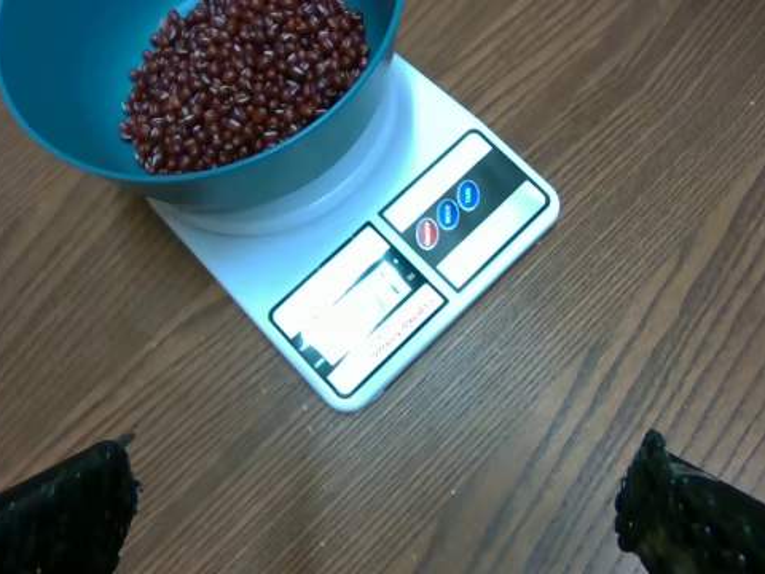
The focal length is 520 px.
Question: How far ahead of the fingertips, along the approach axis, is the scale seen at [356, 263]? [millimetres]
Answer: 159 millimetres

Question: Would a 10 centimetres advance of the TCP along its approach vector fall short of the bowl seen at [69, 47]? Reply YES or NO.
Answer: YES

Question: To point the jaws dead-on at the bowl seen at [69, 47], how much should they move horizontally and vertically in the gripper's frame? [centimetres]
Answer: left 14.5 centimetres and up 6.8 centimetres

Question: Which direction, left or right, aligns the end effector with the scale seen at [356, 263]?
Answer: left

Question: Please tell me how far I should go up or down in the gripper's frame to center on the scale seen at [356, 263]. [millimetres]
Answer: down 27 millimetres

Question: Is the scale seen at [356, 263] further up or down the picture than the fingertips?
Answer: up

